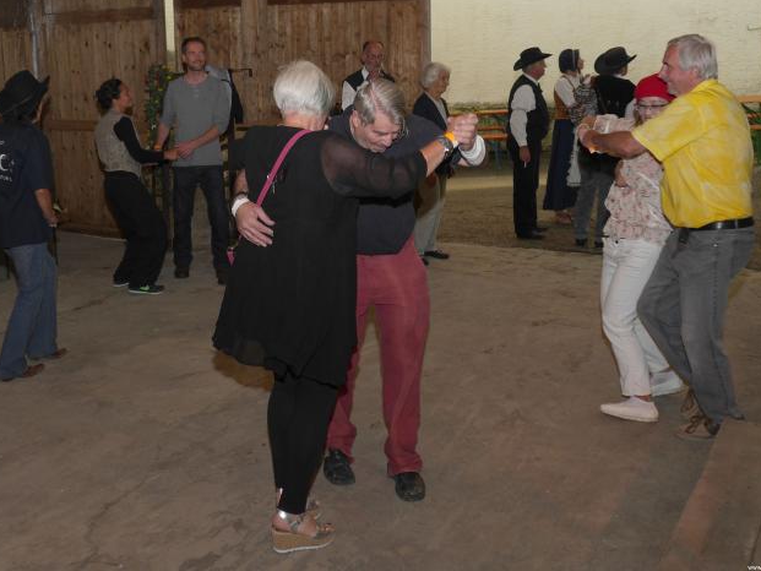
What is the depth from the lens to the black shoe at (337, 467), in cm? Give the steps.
Edge pixels: (338, 450), (338, 486)
Actual size across the view ≈ 14.9 cm
Apparent size = 486 - 450 = 36 px
Focal length ≈ 790 px
Depth = focal length * actual size / apparent size = 790 * 14.9 / 36 = 327.0 cm
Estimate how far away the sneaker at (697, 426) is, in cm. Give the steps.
Edge pixels: (680, 426), (720, 426)
Actual size across the view ≈ 17.9 cm
Apparent size = 720 - 680 = 40 px
Depth = focal length * actual size / apparent size = 790 * 17.9 / 40 = 353.5 cm
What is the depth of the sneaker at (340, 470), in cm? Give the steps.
Edge pixels: (338, 450), (338, 486)
Actual size across the view ≈ 15.0 cm
Apparent size = 486 - 450 = 36 px
Depth = focal length * actual size / apparent size = 790 * 15.0 / 36 = 329.2 cm
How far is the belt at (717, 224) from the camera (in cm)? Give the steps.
Edge pixels: (689, 230), (754, 221)
Actual size across the view ≈ 29.5 cm
Apparent size = sqrt((754 - 689)^2 + (230 - 221)^2) = 66 px
Depth = focal length * actual size / apparent size = 790 * 29.5 / 66 = 353.1 cm
